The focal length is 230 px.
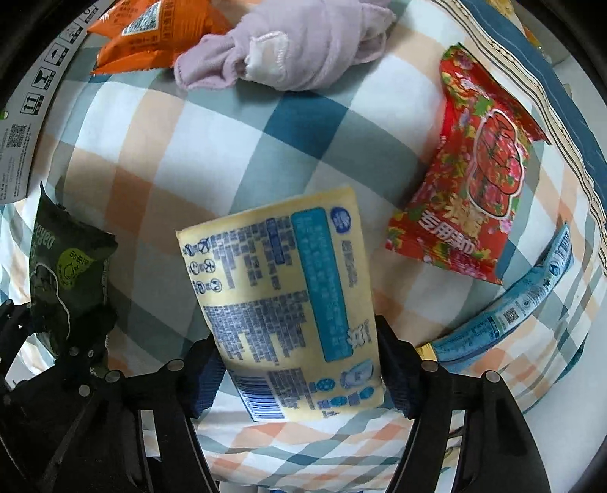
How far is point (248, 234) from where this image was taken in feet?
0.27

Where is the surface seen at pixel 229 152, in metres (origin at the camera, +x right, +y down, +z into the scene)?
(-0.077, -0.113, 0.225)

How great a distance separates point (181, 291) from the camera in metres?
0.28

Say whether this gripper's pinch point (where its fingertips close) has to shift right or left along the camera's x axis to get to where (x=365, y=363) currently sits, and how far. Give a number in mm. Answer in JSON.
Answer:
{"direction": "right", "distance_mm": 27}

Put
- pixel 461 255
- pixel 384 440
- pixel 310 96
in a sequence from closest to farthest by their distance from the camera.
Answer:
1. pixel 310 96
2. pixel 461 255
3. pixel 384 440

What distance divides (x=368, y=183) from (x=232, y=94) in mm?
182

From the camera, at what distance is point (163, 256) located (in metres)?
0.26

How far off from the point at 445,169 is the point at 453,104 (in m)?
0.09

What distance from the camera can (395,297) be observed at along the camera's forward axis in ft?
0.97

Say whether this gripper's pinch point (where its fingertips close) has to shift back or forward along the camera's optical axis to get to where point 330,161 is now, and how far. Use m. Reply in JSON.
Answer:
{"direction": "forward", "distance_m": 0.106}

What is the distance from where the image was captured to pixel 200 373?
77 mm

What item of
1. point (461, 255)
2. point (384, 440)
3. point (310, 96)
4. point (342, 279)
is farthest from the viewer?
point (384, 440)

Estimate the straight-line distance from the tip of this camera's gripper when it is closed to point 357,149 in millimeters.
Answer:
194

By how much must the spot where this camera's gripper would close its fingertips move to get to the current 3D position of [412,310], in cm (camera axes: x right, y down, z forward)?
(15.8, 3.9, 17.6)

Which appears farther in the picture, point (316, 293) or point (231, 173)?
point (231, 173)

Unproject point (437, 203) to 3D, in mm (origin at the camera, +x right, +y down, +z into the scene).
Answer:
(155, -62, 230)

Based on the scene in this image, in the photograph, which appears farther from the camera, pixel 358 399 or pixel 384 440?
pixel 384 440

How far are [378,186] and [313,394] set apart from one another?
223 millimetres

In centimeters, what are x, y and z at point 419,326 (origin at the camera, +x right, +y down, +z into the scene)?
(18.0, 10.5, 31.6)

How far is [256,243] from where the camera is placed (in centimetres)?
8.1

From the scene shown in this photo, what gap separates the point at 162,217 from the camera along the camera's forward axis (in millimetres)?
244

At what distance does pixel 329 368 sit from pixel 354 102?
0.25 m

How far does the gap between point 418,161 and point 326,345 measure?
246mm

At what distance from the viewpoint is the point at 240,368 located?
93 mm

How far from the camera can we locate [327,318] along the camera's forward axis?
88 mm
